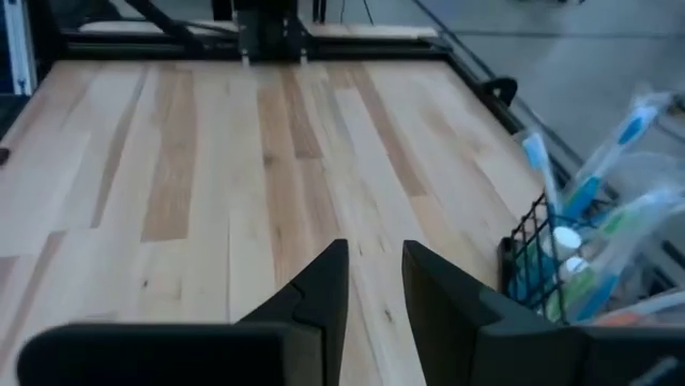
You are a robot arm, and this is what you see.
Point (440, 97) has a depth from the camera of 0.640 m.
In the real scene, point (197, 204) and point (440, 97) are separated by 0.463 m, point to point.
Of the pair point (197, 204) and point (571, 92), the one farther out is point (571, 92).
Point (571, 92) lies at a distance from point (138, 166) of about 3.077 m.
